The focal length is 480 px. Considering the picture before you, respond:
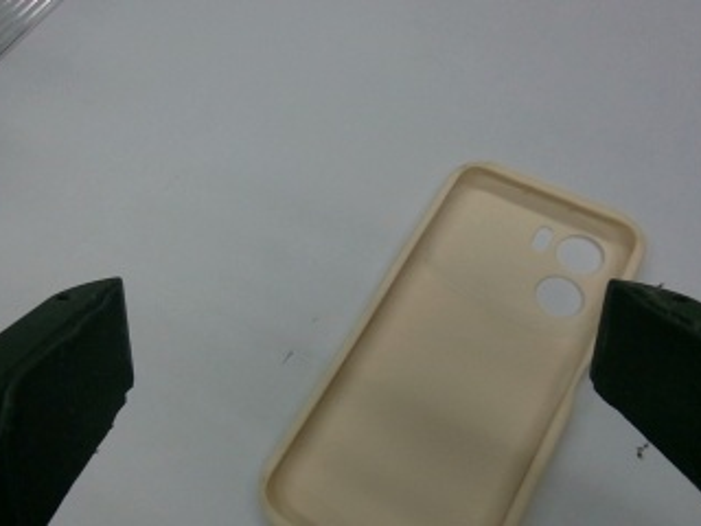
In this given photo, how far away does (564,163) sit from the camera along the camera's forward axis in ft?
0.722

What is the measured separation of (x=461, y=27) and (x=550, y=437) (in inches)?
8.37

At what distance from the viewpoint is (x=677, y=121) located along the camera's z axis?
0.224m

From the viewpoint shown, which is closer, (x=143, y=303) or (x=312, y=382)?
(x=312, y=382)

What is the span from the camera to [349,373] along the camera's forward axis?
0.606 ft

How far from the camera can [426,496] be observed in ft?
0.537

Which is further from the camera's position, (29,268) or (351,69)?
(351,69)

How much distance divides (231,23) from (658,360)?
29.1 centimetres

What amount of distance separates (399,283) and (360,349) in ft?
0.107

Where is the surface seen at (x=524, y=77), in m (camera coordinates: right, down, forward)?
(0.087, -0.093, 0.245)

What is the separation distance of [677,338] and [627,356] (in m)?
0.010

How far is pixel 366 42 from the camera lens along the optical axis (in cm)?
26.7

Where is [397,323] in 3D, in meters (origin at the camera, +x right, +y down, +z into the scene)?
(0.018, 0.024, 0.192)

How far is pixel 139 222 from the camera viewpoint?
0.229 m

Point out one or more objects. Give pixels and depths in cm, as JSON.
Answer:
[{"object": "phone case", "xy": [465, 362], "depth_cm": 18.2}]

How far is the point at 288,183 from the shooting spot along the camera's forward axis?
0.231m

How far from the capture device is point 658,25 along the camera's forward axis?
0.251 metres

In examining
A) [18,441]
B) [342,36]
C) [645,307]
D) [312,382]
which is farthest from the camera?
[342,36]
